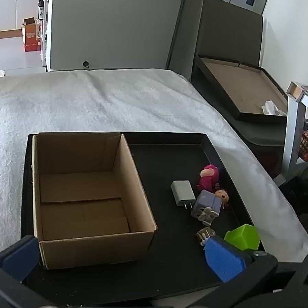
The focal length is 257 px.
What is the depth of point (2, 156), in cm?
46.5
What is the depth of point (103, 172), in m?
0.454
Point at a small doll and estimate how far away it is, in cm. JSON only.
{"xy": [222, 196], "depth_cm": 44.7}
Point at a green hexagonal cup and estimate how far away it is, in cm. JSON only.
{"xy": [242, 237], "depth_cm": 35.9}
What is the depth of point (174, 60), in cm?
171.8
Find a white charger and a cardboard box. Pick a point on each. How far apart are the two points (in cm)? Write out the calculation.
White charger: at (182, 192), depth ≈ 44.5 cm
Cardboard box: at (88, 198), depth ≈ 41.5 cm
Offset in the image plane ≈ 16.2 cm
Depth offset = 44.5 − 41.5 = 3.0 cm
Distance = √(offset in the image plane² + depth offset²) = √(16.2² + 3.0²) = 16.5 cm
